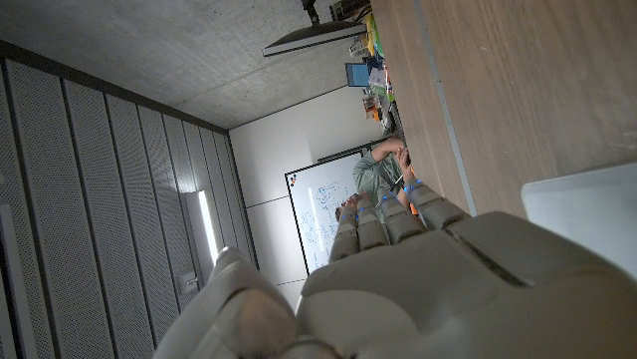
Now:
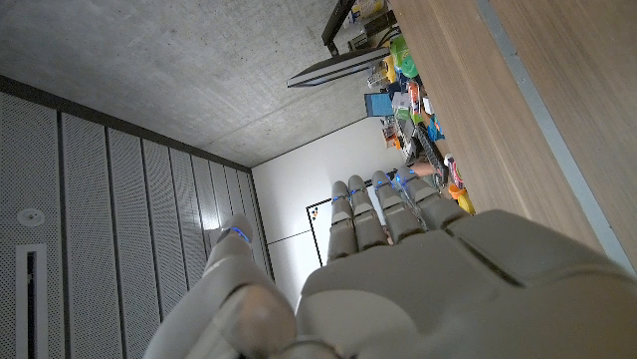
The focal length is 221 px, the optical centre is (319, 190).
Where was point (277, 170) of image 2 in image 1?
[256, 133]
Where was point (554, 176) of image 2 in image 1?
[458, 180]
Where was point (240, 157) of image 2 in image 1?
[216, 118]
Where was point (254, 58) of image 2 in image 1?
[229, 13]
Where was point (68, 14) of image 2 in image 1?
out of view
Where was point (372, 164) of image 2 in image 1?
[352, 134]
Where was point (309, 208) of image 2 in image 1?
[287, 175]
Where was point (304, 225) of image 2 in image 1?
[282, 191]
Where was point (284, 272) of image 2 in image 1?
[262, 235]
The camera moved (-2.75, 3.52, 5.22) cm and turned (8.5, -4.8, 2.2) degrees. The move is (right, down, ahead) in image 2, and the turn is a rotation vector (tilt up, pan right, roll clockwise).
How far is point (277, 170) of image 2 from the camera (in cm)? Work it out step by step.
In image 1: (256, 133)
Lens distortion: small
Corrected for the turn = (256, 133) rotated by (-8.5, 4.8, -2.2) degrees = (276, 170)
Parallax in x = 276 - 277 = -1 px, too small to triangulate
Depth ≈ 249.6 cm
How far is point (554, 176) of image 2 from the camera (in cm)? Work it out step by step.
In image 1: (458, 180)
Lens distortion: small
Corrected for the turn = (458, 180) rotated by (-8.5, 4.8, -2.2) degrees = (486, 207)
Parallax in x = 486 - 554 = -68 px
Pixels from centre = 486 - 319 = 167 px
Depth = (focal length × move right - pixels from centre × move ahead) / parallax = (221 × (-2.75) - 167 × 5.22) / (-68) = (-607.75 - 871.74) / (-68) = -1479.49 / (-68) = 21.8 cm
